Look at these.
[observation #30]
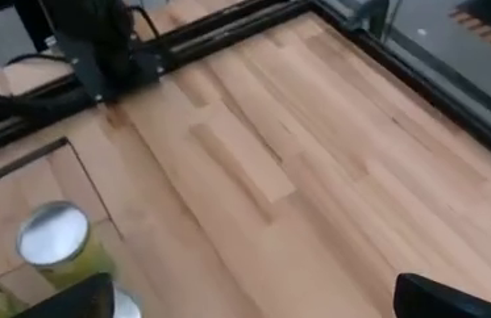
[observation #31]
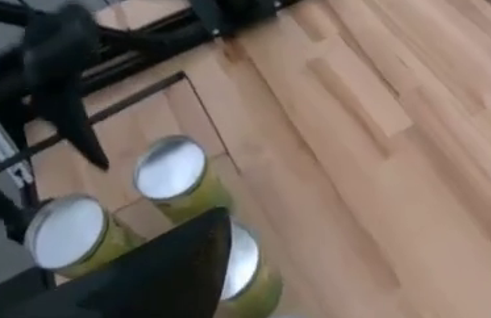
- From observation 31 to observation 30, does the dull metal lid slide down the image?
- yes
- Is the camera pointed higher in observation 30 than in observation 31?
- yes
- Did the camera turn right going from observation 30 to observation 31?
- no
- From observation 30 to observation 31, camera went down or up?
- down
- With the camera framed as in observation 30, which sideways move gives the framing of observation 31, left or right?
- left
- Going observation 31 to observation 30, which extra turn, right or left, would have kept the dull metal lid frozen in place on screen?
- left
